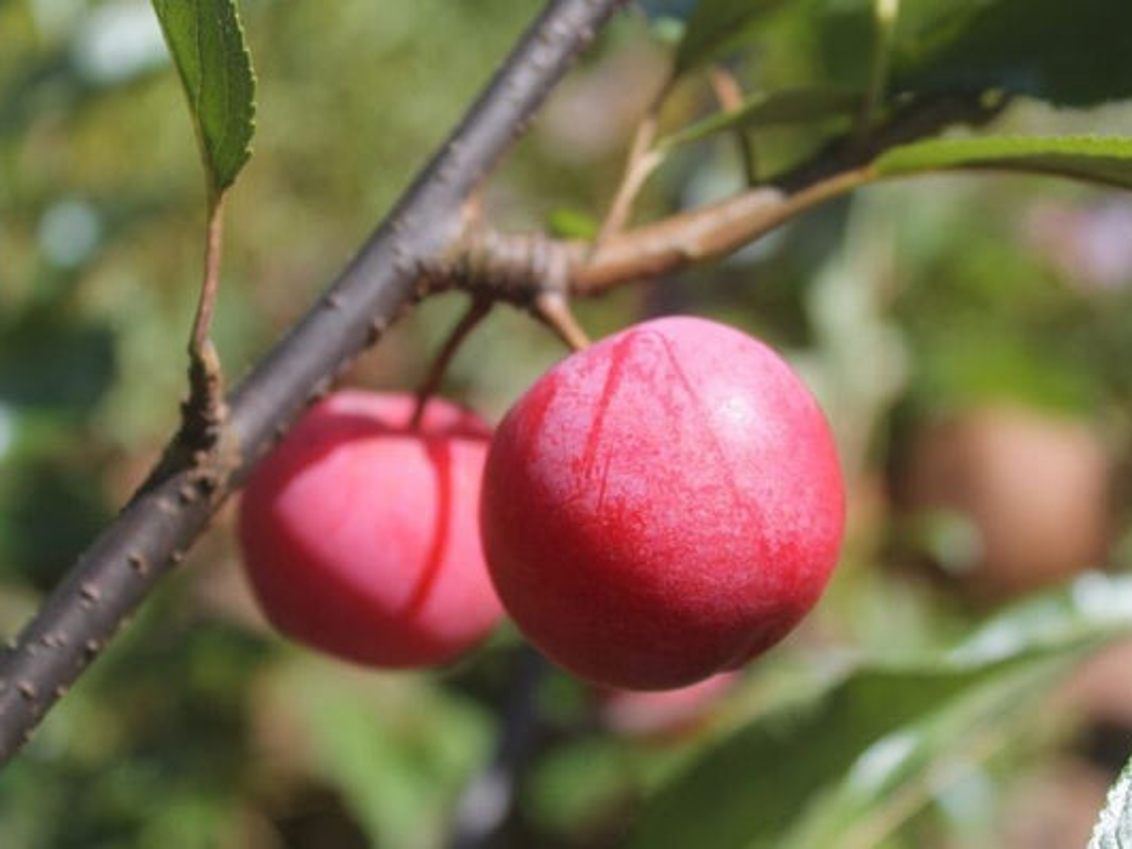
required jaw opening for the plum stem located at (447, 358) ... 0.2 cm
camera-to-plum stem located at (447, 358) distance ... 31.8 cm
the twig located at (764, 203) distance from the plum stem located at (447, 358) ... 4.8 cm
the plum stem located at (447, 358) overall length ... 1.9 cm
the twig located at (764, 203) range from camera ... 30.1 cm
